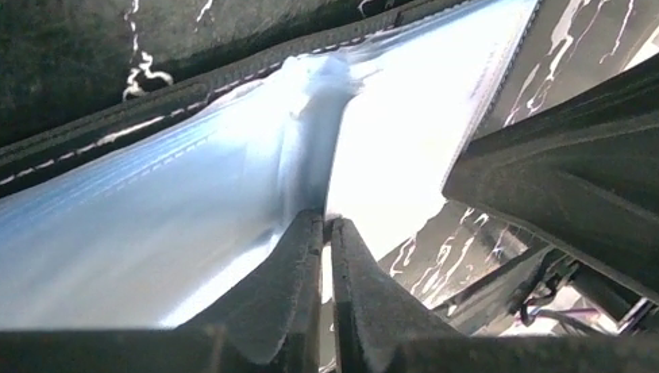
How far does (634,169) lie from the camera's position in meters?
0.156

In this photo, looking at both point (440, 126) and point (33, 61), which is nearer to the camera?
point (33, 61)

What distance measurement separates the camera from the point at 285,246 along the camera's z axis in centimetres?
11.8

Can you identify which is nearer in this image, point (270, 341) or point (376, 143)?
point (270, 341)

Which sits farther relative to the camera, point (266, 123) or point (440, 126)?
point (440, 126)

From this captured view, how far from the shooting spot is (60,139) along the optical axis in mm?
91

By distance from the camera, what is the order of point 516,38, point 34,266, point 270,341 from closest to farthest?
1. point 270,341
2. point 34,266
3. point 516,38

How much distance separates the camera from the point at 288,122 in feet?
0.406

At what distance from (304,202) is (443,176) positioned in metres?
0.058

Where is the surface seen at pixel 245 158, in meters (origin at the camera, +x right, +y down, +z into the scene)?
(-0.017, -0.006, 0.122)

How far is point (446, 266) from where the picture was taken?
28.8 cm

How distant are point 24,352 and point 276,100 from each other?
8.8 centimetres

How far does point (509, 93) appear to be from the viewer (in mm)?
199

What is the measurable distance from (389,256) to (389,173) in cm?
7.6

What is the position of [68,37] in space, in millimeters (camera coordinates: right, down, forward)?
(-37, -21, 82)

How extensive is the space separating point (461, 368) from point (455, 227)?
0.229 meters

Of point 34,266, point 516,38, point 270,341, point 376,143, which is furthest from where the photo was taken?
point 516,38

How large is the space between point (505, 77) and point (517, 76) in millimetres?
13

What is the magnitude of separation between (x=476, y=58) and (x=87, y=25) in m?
0.099

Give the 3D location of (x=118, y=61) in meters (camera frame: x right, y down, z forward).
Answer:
(-0.033, -0.020, 0.090)

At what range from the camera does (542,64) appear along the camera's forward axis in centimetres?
20.1

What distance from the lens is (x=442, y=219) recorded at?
23.8 cm

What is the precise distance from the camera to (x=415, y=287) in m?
0.276
